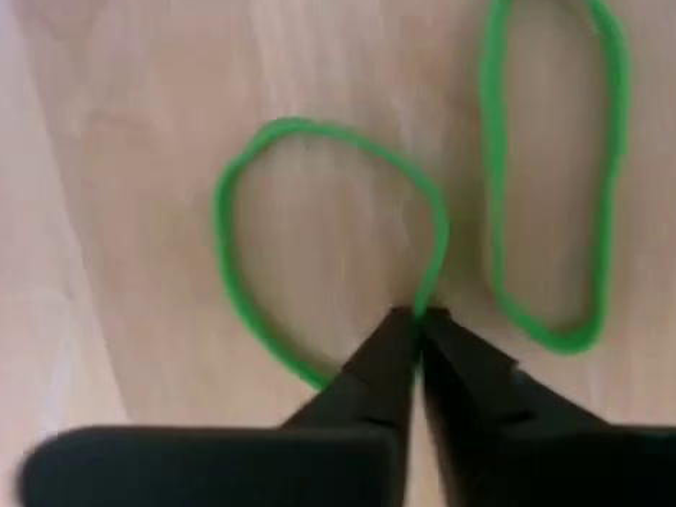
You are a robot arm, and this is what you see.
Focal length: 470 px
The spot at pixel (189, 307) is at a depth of 0.106 m.
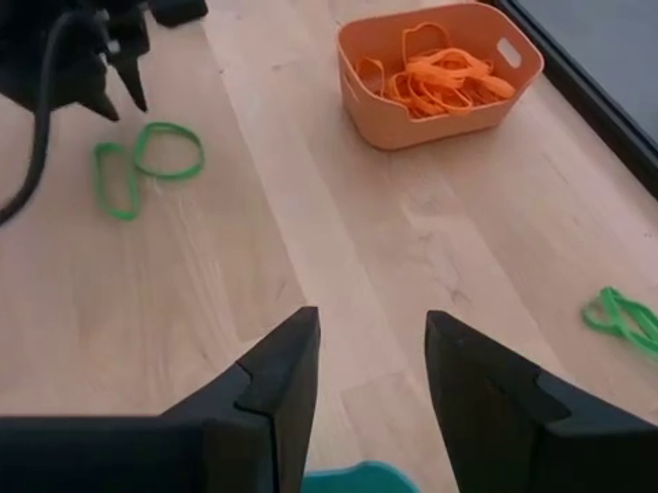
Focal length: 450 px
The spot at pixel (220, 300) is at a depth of 0.292 m.
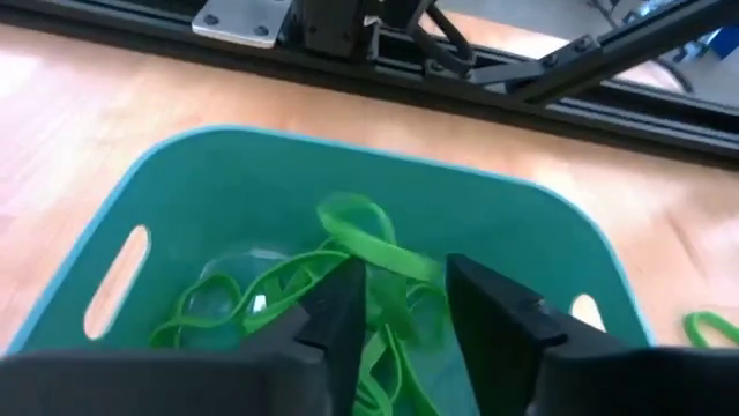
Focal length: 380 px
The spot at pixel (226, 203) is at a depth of 0.142 m.
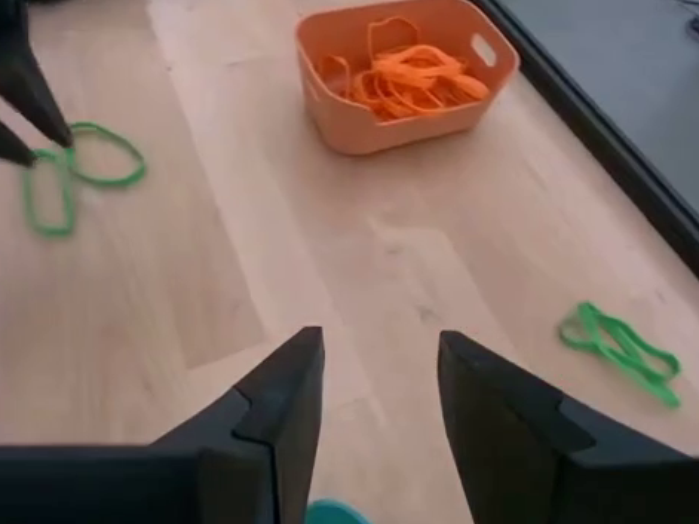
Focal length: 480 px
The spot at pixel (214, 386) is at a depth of 0.266 m.
